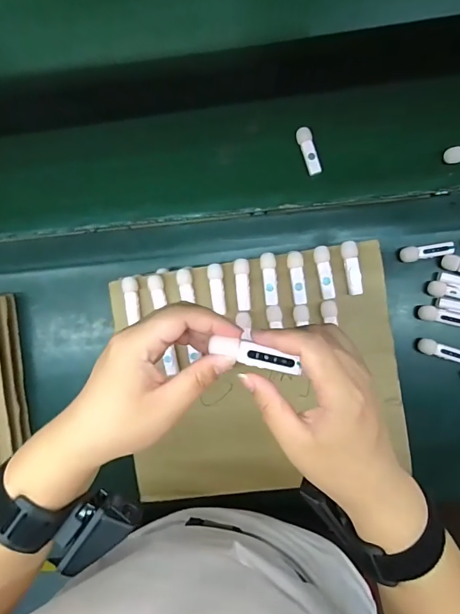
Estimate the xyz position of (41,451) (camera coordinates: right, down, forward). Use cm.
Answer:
(-12.4, 9.5, 26.4)

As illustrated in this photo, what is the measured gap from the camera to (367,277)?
0.499 m

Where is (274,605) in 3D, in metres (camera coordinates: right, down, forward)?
(0.030, 0.203, 0.274)

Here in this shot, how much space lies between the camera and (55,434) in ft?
0.860

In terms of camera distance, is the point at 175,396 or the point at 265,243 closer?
the point at 175,396

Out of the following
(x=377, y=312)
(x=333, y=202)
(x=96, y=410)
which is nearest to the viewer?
(x=96, y=410)

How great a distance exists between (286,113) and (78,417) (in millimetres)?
474

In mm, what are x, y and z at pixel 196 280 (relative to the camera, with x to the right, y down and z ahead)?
(-43, -34, 514)

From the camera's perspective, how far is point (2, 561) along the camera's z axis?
0.882 ft

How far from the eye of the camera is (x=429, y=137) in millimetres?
534

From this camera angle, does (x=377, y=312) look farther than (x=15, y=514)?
Yes

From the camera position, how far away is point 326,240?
55.4 centimetres

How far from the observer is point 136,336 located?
0.248 metres

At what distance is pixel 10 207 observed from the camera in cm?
62.4

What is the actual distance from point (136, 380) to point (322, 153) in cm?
43.9

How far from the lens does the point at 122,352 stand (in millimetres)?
247

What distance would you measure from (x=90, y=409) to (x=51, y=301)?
391 mm

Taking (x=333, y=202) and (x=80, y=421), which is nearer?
(x=80, y=421)

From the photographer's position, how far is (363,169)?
551 mm

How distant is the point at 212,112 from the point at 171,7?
0.511ft

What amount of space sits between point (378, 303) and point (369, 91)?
28.5cm

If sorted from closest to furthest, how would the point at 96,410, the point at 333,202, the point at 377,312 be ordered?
the point at 96,410
the point at 377,312
the point at 333,202

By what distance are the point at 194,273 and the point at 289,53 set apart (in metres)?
0.351
